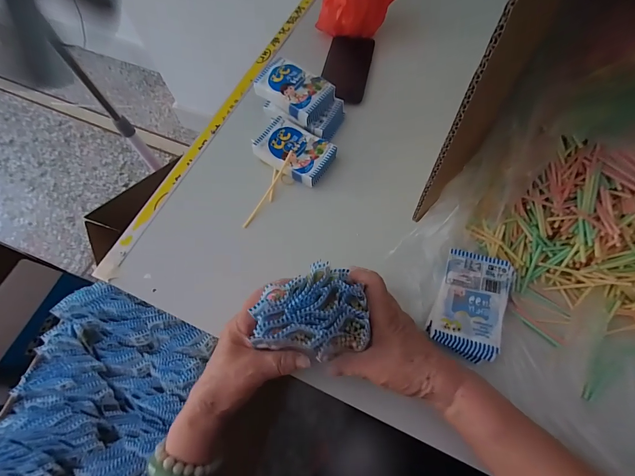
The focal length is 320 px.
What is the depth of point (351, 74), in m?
0.552
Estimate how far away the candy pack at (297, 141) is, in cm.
47.0
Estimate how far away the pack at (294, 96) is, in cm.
48.3
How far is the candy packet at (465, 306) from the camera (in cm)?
36.5
